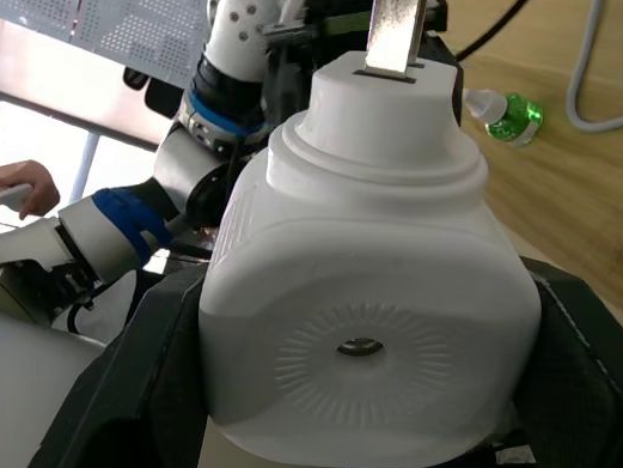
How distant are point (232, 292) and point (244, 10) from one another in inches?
10.30

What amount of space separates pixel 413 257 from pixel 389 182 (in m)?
0.01

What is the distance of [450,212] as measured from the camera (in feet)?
0.24

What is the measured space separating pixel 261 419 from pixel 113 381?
3.4 centimetres

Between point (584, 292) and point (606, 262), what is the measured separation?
12.93 inches

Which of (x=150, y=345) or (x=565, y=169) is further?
(x=565, y=169)

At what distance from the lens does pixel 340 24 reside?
18.6 cm

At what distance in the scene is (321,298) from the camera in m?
0.07

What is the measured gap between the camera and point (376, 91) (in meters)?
0.07

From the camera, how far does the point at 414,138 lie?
69mm

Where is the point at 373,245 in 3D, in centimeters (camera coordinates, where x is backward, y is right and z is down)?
(-6.7, 0.9, 0.2)

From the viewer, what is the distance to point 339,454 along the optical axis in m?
0.09

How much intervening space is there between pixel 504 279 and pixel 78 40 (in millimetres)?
1430

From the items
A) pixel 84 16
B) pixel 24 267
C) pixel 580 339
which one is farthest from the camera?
pixel 84 16

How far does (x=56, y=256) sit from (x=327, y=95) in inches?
11.47

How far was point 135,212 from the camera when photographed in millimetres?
335

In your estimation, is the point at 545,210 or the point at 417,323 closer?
the point at 417,323

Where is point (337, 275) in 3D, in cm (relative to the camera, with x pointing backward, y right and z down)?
(-6.9, 0.4, 0.6)

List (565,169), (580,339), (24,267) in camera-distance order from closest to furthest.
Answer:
1. (580,339)
2. (24,267)
3. (565,169)

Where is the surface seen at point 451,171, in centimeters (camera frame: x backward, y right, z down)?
(-7.2, 2.2, -1.0)

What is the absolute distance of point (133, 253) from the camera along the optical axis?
33.2cm

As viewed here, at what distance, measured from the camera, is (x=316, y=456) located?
0.305 feet

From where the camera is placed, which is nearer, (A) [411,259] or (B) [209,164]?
(A) [411,259]
